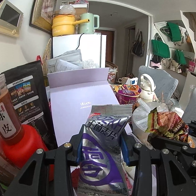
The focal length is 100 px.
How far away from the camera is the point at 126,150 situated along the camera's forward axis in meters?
0.072

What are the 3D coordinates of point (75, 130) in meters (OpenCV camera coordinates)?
(-0.061, 0.088, 0.244)

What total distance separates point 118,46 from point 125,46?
44.4cm

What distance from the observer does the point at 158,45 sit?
1320 mm

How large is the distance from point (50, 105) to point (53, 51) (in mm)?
699

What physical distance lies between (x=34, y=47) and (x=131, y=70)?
8.984 ft

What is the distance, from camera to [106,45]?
11.009 feet

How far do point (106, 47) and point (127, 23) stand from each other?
53.79 inches

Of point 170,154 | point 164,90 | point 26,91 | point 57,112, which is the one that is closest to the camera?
point 170,154

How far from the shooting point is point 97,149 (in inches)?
3.20

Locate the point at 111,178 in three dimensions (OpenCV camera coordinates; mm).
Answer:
(11, 68, 59)

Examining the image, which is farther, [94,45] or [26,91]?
[94,45]

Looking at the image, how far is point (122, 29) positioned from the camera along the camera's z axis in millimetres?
2598

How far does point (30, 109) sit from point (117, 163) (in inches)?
9.30

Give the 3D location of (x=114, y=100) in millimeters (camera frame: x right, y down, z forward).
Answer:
(59, 7, 329)

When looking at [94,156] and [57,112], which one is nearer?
[94,156]

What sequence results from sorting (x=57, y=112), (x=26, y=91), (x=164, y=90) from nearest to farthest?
(x=26, y=91), (x=57, y=112), (x=164, y=90)

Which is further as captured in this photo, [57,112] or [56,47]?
[56,47]

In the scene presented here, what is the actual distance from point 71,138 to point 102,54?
35.69 inches

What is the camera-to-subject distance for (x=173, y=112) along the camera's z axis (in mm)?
107

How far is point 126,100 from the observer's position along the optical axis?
0.424 metres

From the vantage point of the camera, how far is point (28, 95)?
0.638 ft

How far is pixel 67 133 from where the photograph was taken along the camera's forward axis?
0.234m
